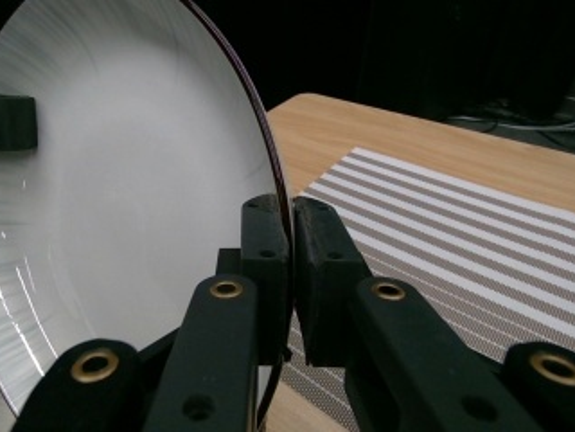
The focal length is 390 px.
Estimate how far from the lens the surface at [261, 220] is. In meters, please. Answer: 0.09 meters
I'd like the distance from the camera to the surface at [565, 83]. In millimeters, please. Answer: 1754 millimeters
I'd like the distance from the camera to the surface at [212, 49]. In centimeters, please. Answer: 11 centimeters
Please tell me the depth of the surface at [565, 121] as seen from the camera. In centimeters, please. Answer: 182 centimeters
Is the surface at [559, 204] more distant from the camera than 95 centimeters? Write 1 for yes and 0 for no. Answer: 0
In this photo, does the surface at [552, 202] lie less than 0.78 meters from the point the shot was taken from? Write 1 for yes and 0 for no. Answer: 1
